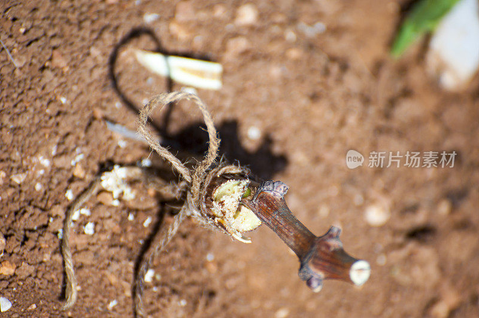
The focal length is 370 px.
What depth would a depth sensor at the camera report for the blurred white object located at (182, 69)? 16.1 cm
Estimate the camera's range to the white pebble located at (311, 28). 19.4 cm
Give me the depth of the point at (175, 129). 16.1 cm
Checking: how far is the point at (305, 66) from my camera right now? 18.3 cm
